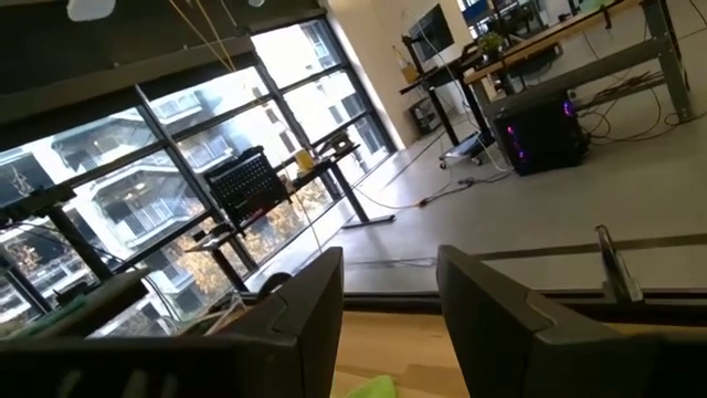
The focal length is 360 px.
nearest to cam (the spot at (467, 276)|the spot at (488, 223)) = spot at (467, 276)
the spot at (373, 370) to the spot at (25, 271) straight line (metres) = 3.6
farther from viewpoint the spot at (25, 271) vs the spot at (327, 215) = spot at (327, 215)
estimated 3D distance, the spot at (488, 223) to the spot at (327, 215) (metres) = 2.6
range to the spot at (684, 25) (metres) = 3.5
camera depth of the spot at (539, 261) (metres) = 1.8
